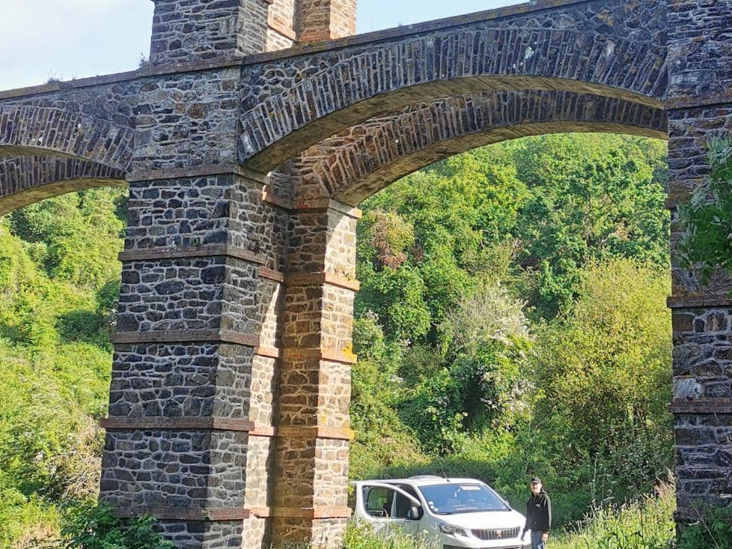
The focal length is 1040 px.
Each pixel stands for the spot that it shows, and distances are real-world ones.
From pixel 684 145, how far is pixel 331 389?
222 inches

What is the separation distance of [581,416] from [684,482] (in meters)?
12.2

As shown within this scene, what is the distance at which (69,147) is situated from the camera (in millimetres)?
13191

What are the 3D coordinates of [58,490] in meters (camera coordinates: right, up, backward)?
(-6.33, -4.45, -21.74)

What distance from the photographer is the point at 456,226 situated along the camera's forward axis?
3083 cm

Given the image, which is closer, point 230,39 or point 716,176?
point 716,176

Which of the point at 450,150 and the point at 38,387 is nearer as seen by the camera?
the point at 450,150

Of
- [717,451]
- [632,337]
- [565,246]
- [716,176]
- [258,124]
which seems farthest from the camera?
[565,246]

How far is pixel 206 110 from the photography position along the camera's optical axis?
1218 centimetres

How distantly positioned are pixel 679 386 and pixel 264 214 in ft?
18.3

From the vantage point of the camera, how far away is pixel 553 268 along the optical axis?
31.1m

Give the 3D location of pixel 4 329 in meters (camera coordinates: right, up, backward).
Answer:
(-9.30, -1.42, -27.44)

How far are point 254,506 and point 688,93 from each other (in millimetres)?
6707

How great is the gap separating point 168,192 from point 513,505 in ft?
37.5

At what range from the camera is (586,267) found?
28.9 m

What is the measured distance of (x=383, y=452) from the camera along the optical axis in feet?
80.5

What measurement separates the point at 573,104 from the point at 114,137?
5.53 m

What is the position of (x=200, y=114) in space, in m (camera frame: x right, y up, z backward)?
(-1.90, 1.84, -12.22)

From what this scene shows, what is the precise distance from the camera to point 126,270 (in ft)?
40.4

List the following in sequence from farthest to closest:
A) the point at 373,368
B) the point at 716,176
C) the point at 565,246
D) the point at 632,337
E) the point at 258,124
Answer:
the point at 565,246 > the point at 373,368 > the point at 632,337 > the point at 258,124 > the point at 716,176

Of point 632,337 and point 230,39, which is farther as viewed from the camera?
point 632,337

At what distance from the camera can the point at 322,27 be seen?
14320 millimetres

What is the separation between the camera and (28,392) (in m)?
23.3
